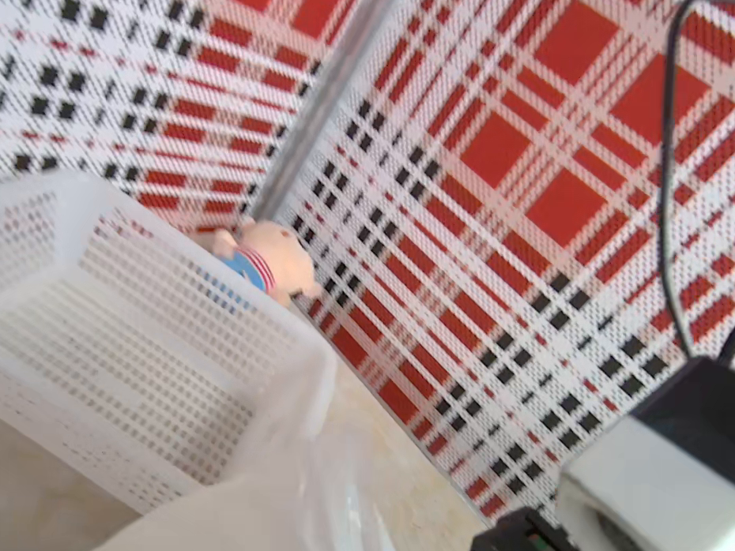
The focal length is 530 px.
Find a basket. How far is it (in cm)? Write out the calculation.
Position in the image: (77, 315)
Edges: (26, 435), (170, 226)
Span in pixels = √((170 - 26)² + (435 - 226)²) = 254 px
Physical span ≈ 25.3 cm
Depth = focal length · physical span / span in pixels = 530 · 25.3 / 254 = 52.8 cm
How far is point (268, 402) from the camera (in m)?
0.599
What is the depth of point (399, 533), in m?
0.604
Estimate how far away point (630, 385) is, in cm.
65.4
